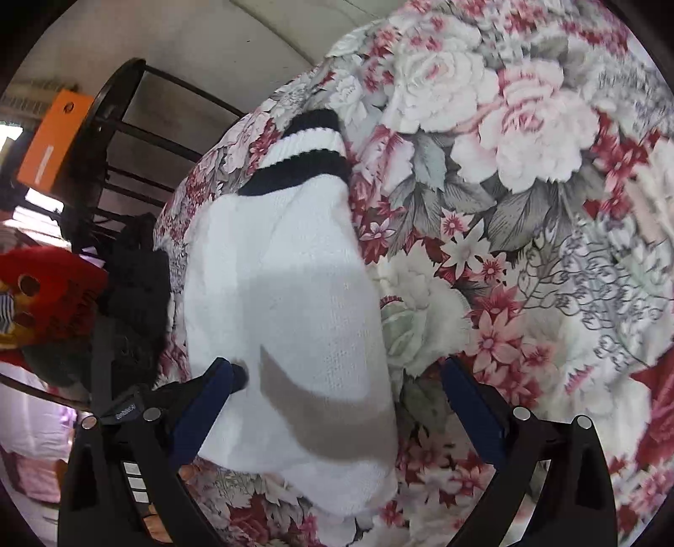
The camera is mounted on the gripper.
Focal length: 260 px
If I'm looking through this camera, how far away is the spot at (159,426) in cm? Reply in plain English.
The depth is 5.6 cm.
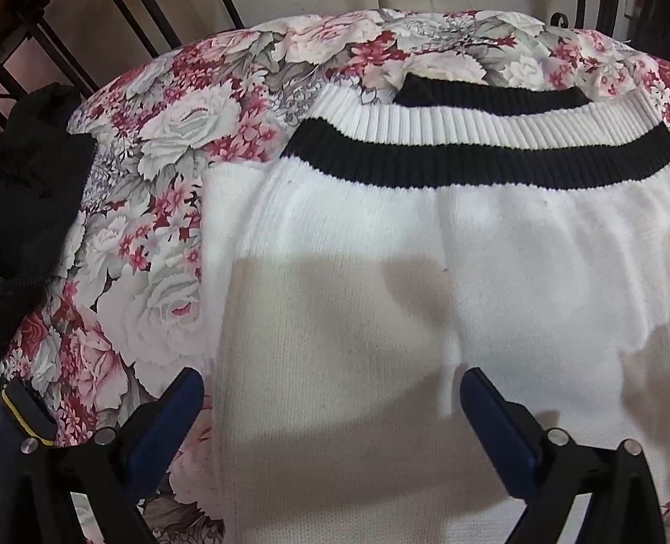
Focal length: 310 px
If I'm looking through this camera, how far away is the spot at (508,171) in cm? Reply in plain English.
The depth is 13.7 cm.
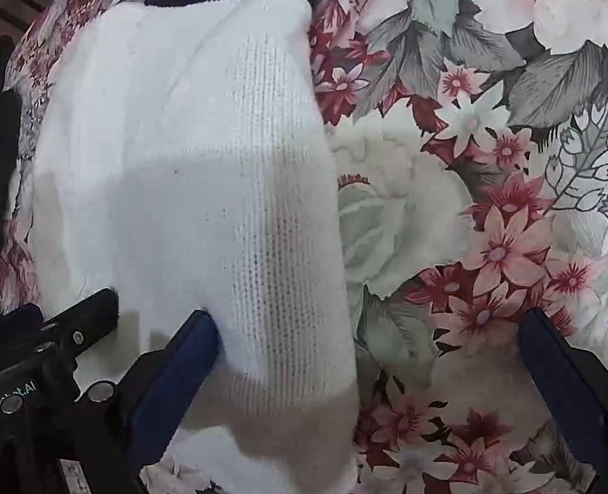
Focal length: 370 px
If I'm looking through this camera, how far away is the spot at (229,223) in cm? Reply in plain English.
The depth is 10.9 cm.
